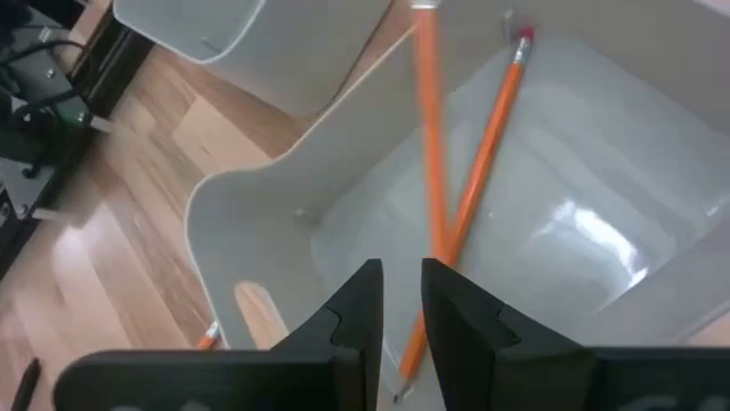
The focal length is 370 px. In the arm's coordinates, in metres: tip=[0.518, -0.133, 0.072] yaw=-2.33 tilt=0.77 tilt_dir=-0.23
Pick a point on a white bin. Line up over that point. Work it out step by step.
White bin: pixel (280, 46)
Going straight down, the gripper lands at: (463, 288)
Gap right in the image ≈ -0.069 m
Gap up in the image ≈ 0.116 m
Image right, in the arm's axes = (cos(yaw), sin(yaw)) = (cos(-2.33), sin(-2.33)) = (-0.688, -0.725)
Image up, in the arm's axes = (-sin(yaw), cos(yaw)) = (0.725, -0.688)
Move = gap right × image right + gap up × image up = -0.069 × (-0.688, -0.725) + 0.116 × (0.725, -0.688) = (0.132, -0.030) m
Target = tip + move = (0.518, -0.133) + (0.132, -0.030) = (0.650, -0.163) m
Distance to move = √(0.132² + (-0.030)²) = 0.135 m
Already lined up (within 0.02 m)? 0.135 ≥ 0.02, so no
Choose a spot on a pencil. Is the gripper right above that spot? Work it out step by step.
Pencil: pixel (510, 85)
Going straight down, the gripper lands at: (463, 288)
Gap right in the image ≈ 0.033 m
Gap up in the image ≈ 0.097 m
Image right, in the arm's axes = (cos(yaw), sin(yaw)) = (cos(-2.33), sin(-2.33)) = (-0.688, -0.725)
Image up, in the arm's axes = (-sin(yaw), cos(yaw)) = (0.725, -0.688)
Move = gap right × image right + gap up × image up = 0.033 × (-0.688, -0.725) + 0.097 × (0.725, -0.688) = (0.048, -0.091) m
Target = tip + move = (0.518, -0.133) + (0.048, -0.091) = (0.566, -0.224) m
Distance to move = √(0.048² + (-0.091)²) = 0.103 m
Lined up (within 0.02 m)? 0.103 ≥ 0.02, so no
